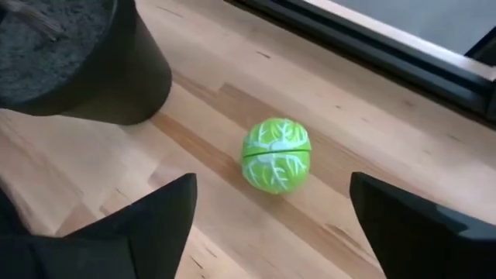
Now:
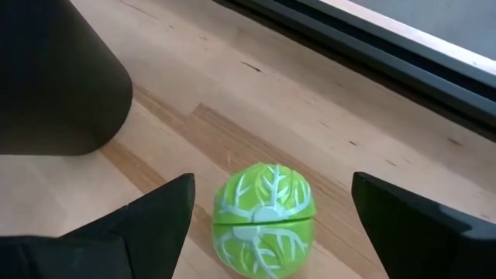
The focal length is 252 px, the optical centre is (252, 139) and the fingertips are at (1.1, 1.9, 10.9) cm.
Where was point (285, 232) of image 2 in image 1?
[291, 156]
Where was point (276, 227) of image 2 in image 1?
[285, 153]
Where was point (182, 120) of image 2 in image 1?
[212, 95]
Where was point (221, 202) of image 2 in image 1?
[248, 141]
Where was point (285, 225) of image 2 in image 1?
[291, 152]
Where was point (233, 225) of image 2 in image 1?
[257, 154]
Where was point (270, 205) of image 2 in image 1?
[281, 140]
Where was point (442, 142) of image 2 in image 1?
[400, 104]
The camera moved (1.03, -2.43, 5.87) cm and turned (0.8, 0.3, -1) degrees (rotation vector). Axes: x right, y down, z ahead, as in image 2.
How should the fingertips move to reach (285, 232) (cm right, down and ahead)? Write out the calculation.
In image 1: (291, 156)
Lens distortion: small
Corrected for the turn = (291, 156) rotated by (-0.8, -0.3, 1) degrees = (289, 160)
Parallax in y = 160 - 232 = -72 px
Pixels from centre = 160 - 139 = 21 px
Depth = (focal length * move down - pixels from centre * move ahead) / parallax = (252 * (-2.43) - 21 * 5.87) / (-72) = (-612.36 - 123.27) / (-72) = -735.63 / (-72) = 10.2 cm
Right of the camera = (x - centre x) * depth / focal length = (285 - 252) * 10.2 / 252 = 1.3 cm
Down from the camera = (y - centre y) * depth / focal length = (232 - 139) * 10.2 / 252 = 3.8 cm
Offset = (right, down, depth) - fingertips = (1.3, 3.8, 10.2) - (1.1, 1.9, 10.9) = (0.2, 1.9, -0.7) cm
Is that point where the fingertips would close? maybe
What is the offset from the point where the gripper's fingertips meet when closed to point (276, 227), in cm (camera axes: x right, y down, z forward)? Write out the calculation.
In image 1: (285, 153)
Lens distortion: small
Corrected for the turn = (285, 153) rotated by (-0.8, -0.3, 1) degrees = (283, 157)
Parallax in y = 157 - 227 = -70 px
Pixels from centre = 157 - 139 = 18 px
Depth = (focal length * move down - pixels from centre * move ahead) / parallax = (252 * (-2.43) - 18 * 5.87) / (-70) = (-612.36 - 105.66) / (-70) = -718.02 / (-70) = 10.3 cm
Right of the camera = (x - centre x) * depth / focal length = (276 - 252) * 10.3 / 252 = 1.0 cm
Down from the camera = (y - centre y) * depth / focal length = (227 - 139) * 10.3 / 252 = 3.6 cm
Offset = (right, down, depth) - fingertips = (1.0, 3.6, 10.3) - (1.1, 1.9, 10.9) = (-0.1, 1.7, -0.6) cm
Is that point where the fingertips would close? maybe
